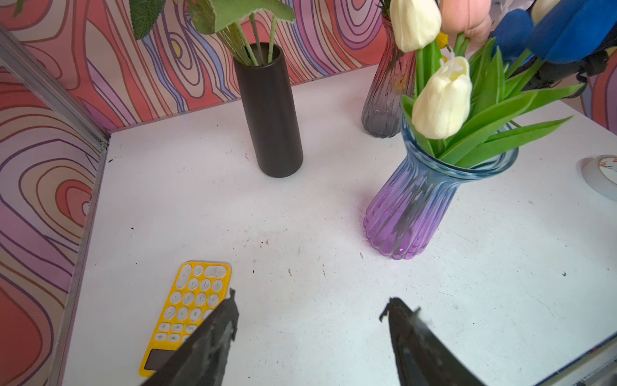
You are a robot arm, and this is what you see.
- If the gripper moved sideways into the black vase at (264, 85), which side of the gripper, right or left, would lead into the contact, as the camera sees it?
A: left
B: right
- A
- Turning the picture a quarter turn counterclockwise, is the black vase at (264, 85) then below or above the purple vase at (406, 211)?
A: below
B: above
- A
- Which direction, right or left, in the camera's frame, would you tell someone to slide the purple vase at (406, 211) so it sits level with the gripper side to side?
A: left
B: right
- A
